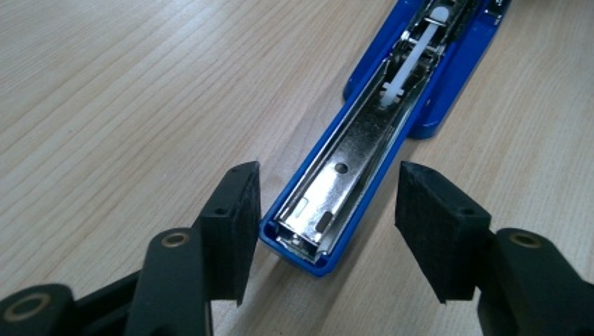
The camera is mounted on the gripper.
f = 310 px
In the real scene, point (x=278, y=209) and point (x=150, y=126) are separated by 94 millimeters, point to point.
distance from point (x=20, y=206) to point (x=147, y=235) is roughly 59 millimeters
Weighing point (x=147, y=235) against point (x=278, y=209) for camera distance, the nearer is point (x=278, y=209).
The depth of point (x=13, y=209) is 129 millimeters.
